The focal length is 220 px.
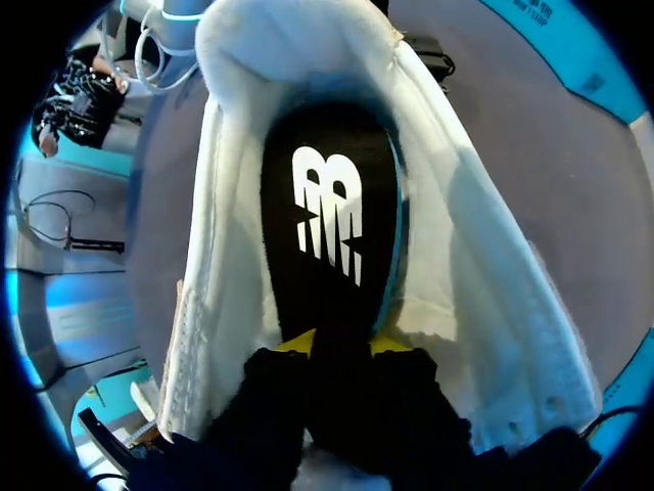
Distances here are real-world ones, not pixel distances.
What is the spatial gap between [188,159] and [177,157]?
28 millimetres

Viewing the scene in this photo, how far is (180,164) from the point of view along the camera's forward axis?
171 mm

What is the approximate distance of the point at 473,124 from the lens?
11.4 centimetres

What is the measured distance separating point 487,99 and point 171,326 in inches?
14.65

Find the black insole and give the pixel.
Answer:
[328, 224]

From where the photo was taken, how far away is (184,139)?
0.172m

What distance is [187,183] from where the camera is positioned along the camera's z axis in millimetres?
166

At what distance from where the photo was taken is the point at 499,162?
11.0 centimetres

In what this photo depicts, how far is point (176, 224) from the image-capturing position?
16.8 cm

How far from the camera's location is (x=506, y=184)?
11.0cm

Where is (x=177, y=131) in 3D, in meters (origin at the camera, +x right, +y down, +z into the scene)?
(-0.204, -0.149, 0.177)

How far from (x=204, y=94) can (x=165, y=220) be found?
16.0cm

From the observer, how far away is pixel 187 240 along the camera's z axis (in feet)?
0.536

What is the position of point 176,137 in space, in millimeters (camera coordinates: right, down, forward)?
(-201, -139, 176)
